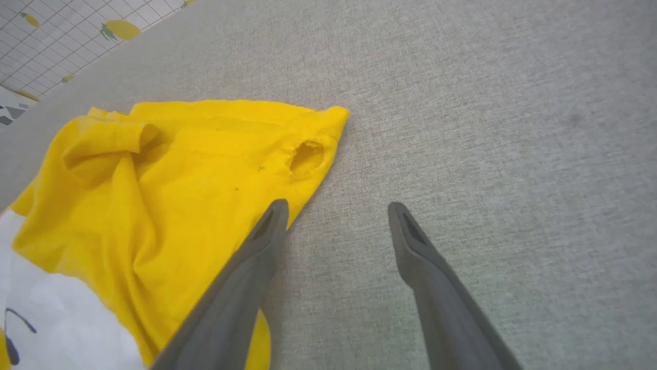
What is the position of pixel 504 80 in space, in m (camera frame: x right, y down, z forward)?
(0.090, -0.053, 0.128)

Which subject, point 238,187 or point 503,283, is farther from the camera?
point 238,187

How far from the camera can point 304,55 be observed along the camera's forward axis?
7.00 inches

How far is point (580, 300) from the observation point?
92 millimetres

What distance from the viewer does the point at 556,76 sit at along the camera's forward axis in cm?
12.1

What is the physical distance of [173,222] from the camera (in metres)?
0.134

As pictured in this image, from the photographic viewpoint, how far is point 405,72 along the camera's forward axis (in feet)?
0.480

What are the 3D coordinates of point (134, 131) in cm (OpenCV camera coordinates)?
(-11.6, -3.1, 14.6)

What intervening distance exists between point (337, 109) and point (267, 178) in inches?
2.08

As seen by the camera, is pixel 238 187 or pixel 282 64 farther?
pixel 282 64

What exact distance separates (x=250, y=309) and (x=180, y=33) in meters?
0.301

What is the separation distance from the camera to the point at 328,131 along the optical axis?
13.3 cm

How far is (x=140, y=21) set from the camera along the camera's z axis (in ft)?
2.469

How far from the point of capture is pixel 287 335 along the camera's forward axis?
0.121 meters

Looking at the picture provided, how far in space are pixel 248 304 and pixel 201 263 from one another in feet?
0.217

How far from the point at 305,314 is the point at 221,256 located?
0.049m

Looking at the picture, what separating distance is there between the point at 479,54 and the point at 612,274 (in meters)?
0.118

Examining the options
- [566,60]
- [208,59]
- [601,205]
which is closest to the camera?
[601,205]

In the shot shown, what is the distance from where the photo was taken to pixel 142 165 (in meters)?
0.155

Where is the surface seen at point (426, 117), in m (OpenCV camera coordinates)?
(0.051, -0.035, 0.133)

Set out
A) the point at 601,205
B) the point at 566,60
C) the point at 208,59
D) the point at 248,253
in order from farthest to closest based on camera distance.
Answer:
the point at 208,59 → the point at 566,60 → the point at 601,205 → the point at 248,253

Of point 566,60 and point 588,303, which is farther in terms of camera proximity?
point 566,60

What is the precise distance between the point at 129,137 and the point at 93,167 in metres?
0.035
